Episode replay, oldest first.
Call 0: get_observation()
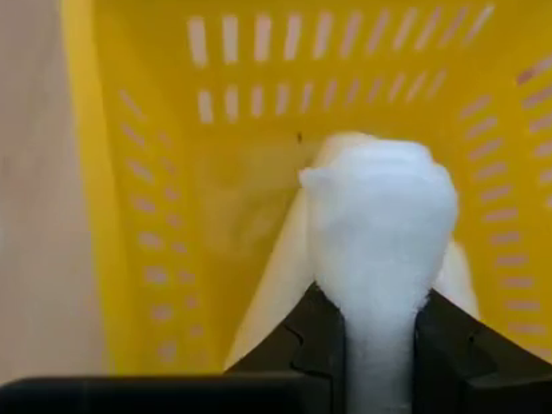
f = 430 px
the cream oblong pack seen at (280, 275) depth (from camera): 104 mm
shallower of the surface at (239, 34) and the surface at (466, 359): the surface at (466, 359)
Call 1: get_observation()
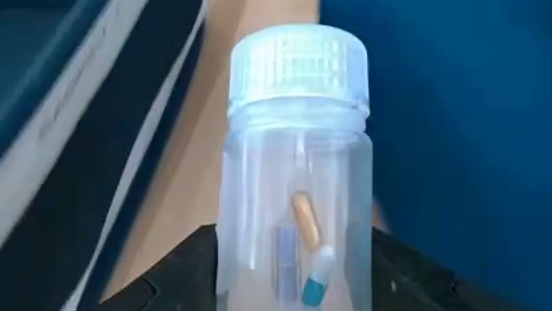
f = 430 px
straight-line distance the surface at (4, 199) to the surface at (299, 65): 98 mm
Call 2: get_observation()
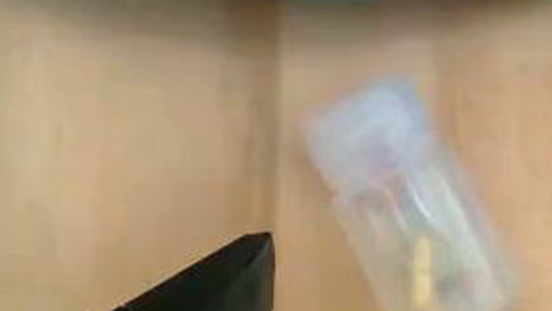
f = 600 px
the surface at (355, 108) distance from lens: 136 mm
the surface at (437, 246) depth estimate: 137 mm
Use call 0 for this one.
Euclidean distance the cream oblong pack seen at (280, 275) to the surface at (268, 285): 5 mm
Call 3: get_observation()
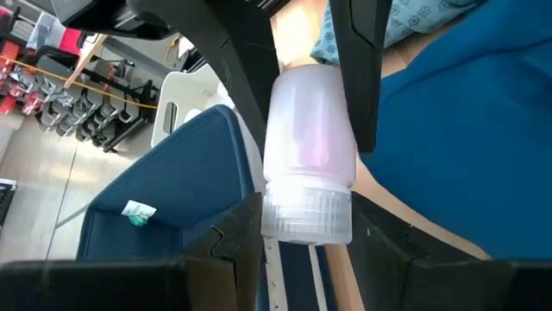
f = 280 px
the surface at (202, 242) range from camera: 66 mm
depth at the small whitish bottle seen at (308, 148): 95 mm
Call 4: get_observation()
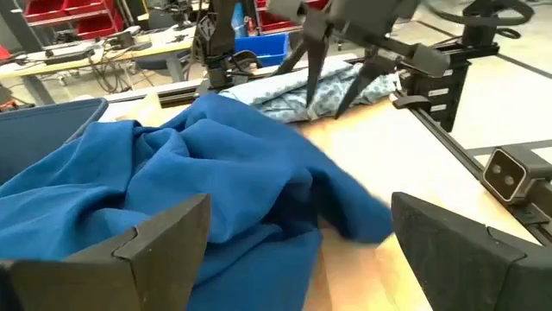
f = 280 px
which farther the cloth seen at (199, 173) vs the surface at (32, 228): the cloth seen at (199, 173)
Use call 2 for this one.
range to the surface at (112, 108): 157 mm
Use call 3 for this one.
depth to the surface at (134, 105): 2573 mm
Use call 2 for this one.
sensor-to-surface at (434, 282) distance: 135 mm
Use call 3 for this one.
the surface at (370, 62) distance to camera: 95 mm
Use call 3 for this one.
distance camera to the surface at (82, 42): 2011 mm
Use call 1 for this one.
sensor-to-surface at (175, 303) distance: 63 mm
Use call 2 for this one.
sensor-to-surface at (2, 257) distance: 150 mm
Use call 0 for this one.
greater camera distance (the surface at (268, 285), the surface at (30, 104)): the surface at (30, 104)
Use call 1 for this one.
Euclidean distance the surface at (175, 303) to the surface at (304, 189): 33 mm
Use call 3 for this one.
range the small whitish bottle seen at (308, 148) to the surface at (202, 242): 46 mm
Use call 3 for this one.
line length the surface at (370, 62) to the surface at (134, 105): 2867 mm
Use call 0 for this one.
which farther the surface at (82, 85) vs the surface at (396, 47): the surface at (396, 47)
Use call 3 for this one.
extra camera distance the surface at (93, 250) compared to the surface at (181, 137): 89 mm
